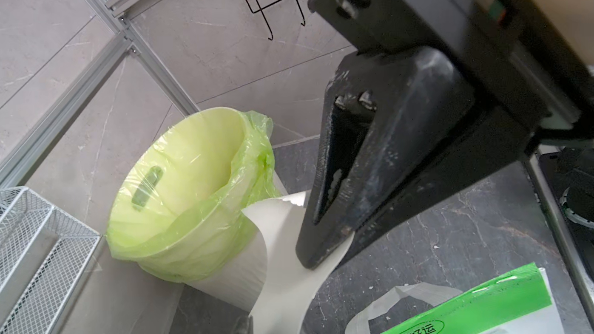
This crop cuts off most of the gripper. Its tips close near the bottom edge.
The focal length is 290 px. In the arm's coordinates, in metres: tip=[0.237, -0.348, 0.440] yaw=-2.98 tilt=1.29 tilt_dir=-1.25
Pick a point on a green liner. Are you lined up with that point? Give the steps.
Green liner: at (254, 140)
Going straight down, the gripper lands at: (267, 333)
Offset right in the picture ≈ -0.088 m
Offset up in the picture ≈ 0.276 m
Picture right, in the arm's axes = (cos(yaw), sin(yaw)) = (cos(-2.98), sin(-2.98)) = (-0.987, -0.161)
Picture up, in the arm's axes = (-sin(yaw), cos(yaw)) = (0.161, -0.987)
Move = offset right × picture right + offset up × picture up = -0.088 × (-0.987, -0.161) + 0.276 × (0.161, -0.987) = (0.131, -0.258) m
Target = tip + move = (0.237, -0.348) + (0.131, -0.258) = (0.368, -0.606) m
Length of the move = √(0.131² + (-0.258)²) = 0.289 m
Lined up (within 0.02 m)? 0.289 ≥ 0.02, so no
